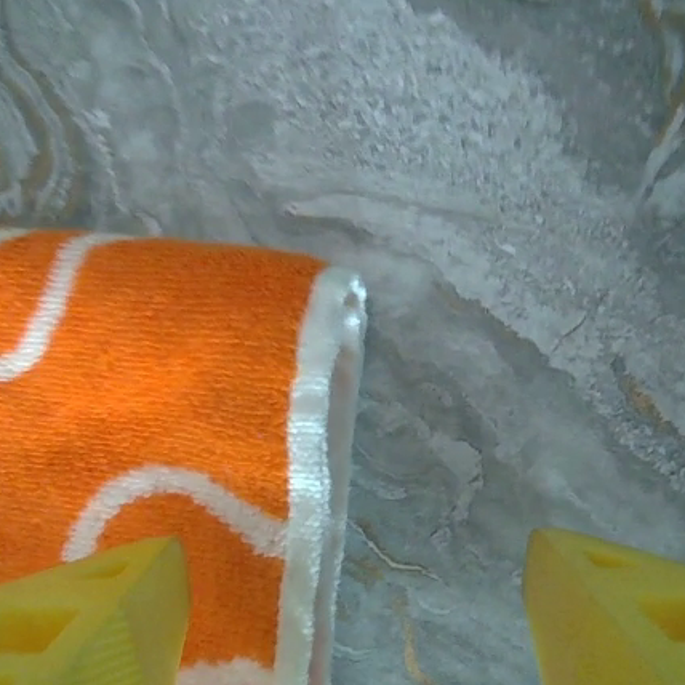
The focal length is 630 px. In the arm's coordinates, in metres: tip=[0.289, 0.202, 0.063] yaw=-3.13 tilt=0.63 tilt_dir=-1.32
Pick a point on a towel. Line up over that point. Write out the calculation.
Towel: pixel (56, 397)
Spot straight below the gripper: (391, 521)
Error right in the image ≈ -0.067 m
Error up in the image ≈ 0.028 m
Image right, in the arm's axes = (cos(yaw), sin(yaw)) = (cos(-3.13), sin(-3.13)) = (-1.000, -0.012)
Image up, in the arm's axes = (-sin(yaw), cos(yaw)) = (0.012, -1.000)
Move = error right × image right + error up × image up = -0.067 × (-1.000, -0.012) + 0.028 × (0.012, -1.000) = (0.067, -0.027) m
New position = tip + move = (0.289, 0.202) + (0.067, -0.027) = (0.356, 0.175) m
Distance to move = √(0.067² + (-0.027)²) = 0.072 m
Lined up before the move (within 0.02 m)? 0.072 ≥ 0.02, so no
